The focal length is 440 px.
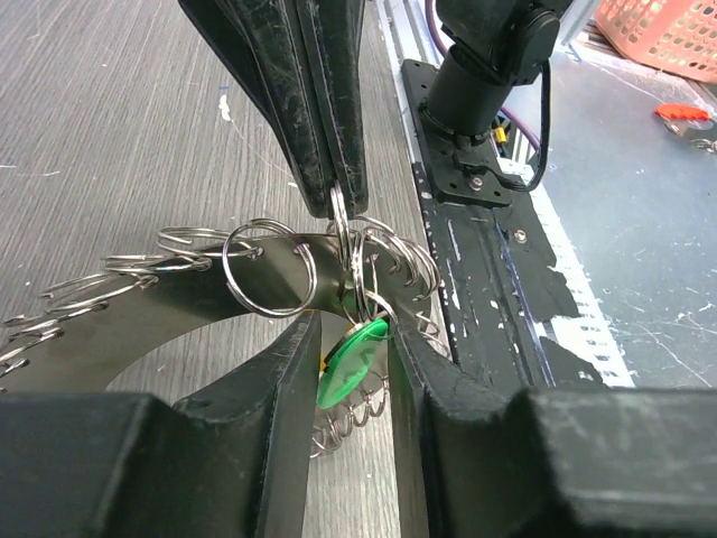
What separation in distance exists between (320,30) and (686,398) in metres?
0.080

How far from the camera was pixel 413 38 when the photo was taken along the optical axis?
513mm

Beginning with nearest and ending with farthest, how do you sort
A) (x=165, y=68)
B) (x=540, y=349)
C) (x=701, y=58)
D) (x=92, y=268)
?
1. (x=92, y=268)
2. (x=540, y=349)
3. (x=165, y=68)
4. (x=701, y=58)

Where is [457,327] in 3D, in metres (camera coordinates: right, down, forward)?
(0.062, 0.036, 0.275)

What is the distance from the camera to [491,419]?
0.139 feet

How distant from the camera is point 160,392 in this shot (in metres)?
0.203

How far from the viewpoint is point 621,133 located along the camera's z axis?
20.33 inches

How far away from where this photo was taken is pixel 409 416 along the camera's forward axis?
0.266 ft

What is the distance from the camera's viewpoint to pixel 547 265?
1.092 feet

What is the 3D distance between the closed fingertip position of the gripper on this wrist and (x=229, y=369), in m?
0.099

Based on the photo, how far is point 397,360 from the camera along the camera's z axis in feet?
0.347

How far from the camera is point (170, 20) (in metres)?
0.387

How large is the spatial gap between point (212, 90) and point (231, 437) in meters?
0.356

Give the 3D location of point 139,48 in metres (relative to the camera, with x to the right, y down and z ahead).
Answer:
(-0.177, -0.180, 0.351)

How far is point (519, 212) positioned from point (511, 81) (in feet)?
0.334

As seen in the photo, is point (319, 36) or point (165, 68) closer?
point (319, 36)

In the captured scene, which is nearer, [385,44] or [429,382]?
[429,382]

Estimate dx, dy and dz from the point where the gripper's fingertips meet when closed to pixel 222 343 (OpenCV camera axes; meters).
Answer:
(-0.068, 0.020, 0.076)

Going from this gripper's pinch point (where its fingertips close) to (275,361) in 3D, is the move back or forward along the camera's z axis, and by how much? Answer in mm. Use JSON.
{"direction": "back", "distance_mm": 52}

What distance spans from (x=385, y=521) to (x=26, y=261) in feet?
0.714

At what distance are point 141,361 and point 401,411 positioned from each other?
16.1 cm

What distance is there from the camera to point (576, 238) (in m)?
0.366

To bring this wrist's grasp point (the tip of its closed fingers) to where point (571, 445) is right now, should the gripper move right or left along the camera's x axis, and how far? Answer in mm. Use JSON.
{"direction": "right", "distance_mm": 18}

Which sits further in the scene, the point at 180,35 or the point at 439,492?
the point at 180,35

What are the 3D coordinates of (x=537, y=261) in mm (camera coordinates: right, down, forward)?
(135, -7, 332)

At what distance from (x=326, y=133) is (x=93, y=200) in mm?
220

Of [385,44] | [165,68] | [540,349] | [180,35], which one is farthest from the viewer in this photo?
[385,44]
